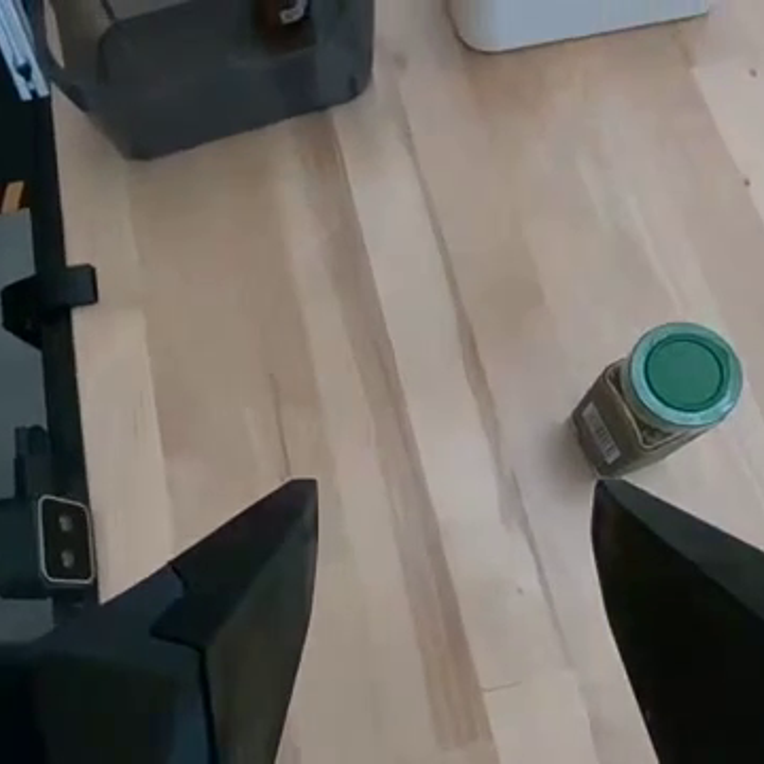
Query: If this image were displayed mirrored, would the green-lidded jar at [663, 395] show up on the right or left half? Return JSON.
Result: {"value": "left"}
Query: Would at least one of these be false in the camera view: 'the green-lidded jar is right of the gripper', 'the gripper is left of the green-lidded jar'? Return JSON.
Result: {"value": "no"}
